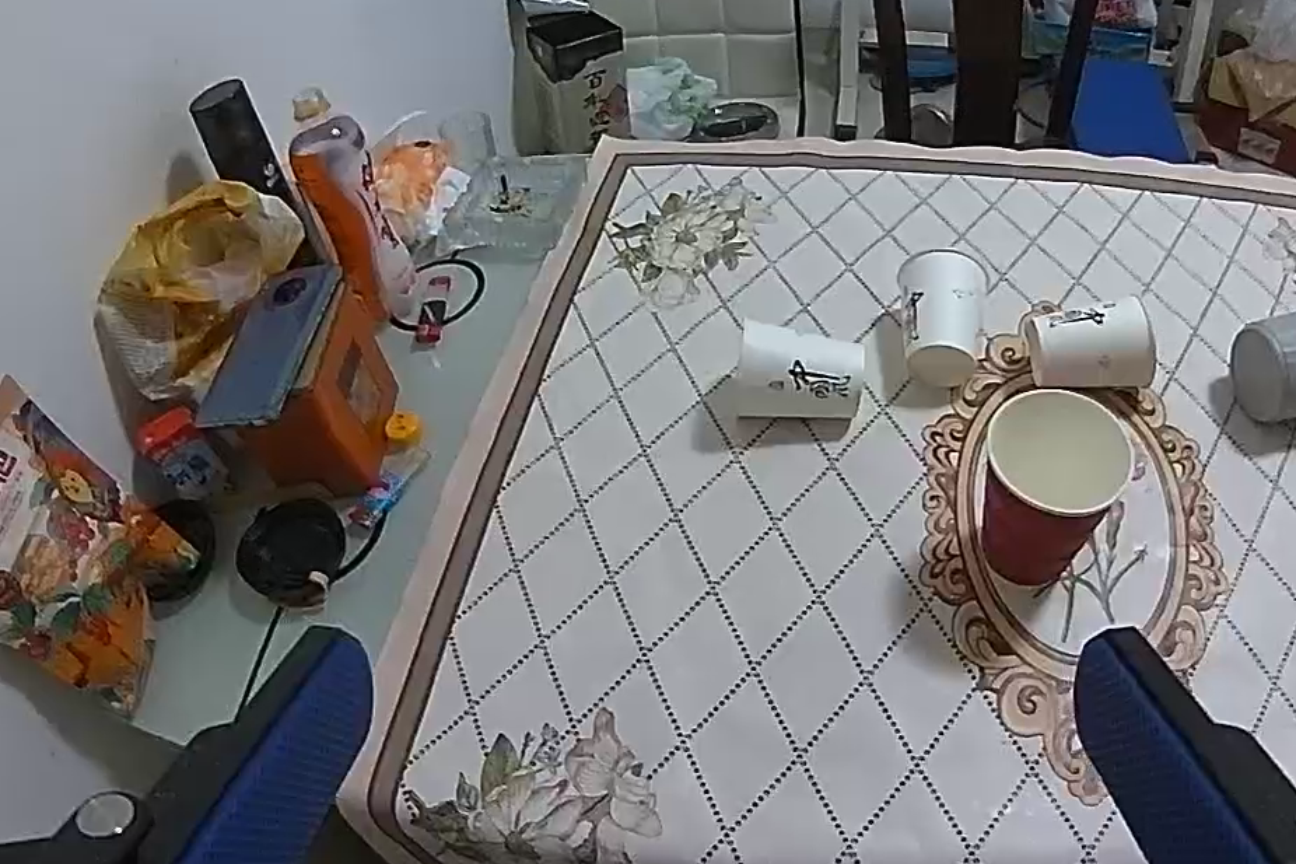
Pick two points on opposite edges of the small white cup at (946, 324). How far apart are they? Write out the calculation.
True size ≈ 10.7 cm
Edges: (940, 249), (952, 386)
Apparent size = sqrt((952 - 940)^2 + (386 - 249)^2) = 138 px
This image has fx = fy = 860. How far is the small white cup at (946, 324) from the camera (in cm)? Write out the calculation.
Distance from the camera = focal length * true size / apparent size = 860 * 10.7 / 138 = 66.7 cm
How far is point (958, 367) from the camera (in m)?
0.630
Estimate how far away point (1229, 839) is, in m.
0.067
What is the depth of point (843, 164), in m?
0.870
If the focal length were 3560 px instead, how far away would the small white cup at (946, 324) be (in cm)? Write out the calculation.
Distance from the camera = focal length * true size / apparent size = 3560 * 10.7 / 138 = 276.0 cm
